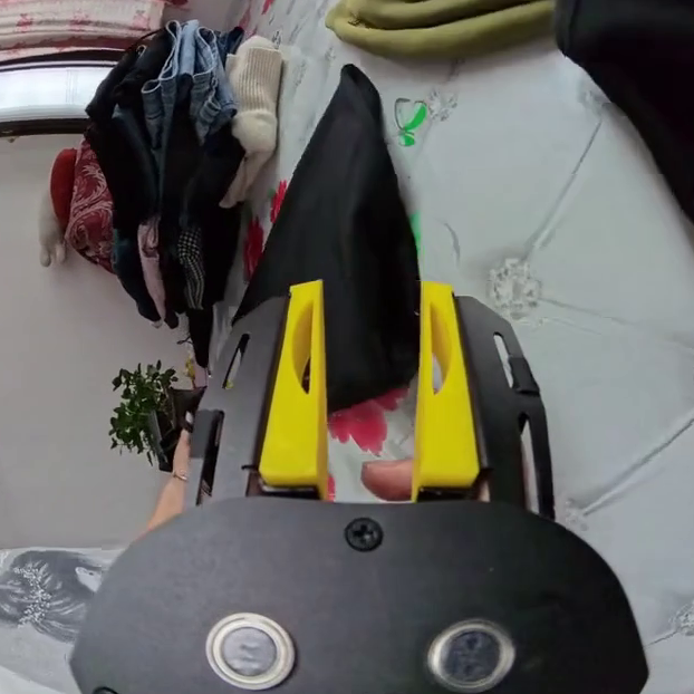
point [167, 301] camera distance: 87.1cm
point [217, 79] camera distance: 43.2cm
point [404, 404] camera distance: 29.4cm
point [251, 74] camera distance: 46.5cm
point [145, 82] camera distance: 36.9cm
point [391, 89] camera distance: 25.1cm
